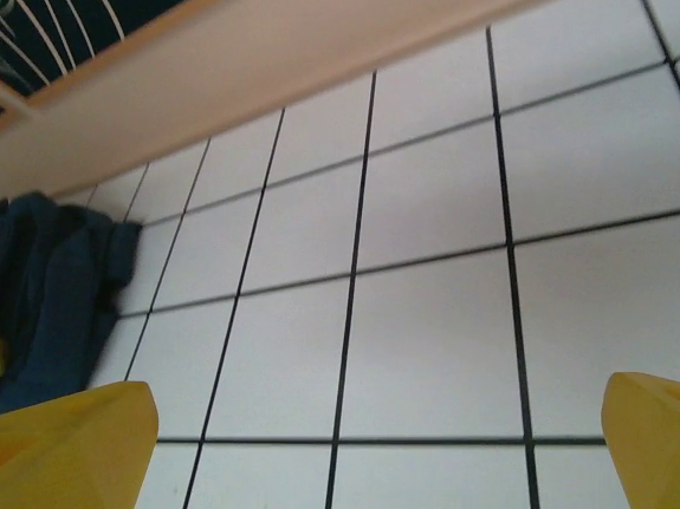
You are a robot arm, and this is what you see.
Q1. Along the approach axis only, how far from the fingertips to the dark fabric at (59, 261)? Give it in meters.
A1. Roughly 0.274 m.

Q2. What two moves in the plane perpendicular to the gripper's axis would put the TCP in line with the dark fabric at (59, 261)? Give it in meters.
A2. Shift 0.265 m to the left and 0.128 m down.

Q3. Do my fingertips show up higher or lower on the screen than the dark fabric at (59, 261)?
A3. The fingertips are lower in the picture.

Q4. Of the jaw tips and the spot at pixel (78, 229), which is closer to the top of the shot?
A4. The spot at pixel (78, 229) is closer to the top edge than the jaw tips.

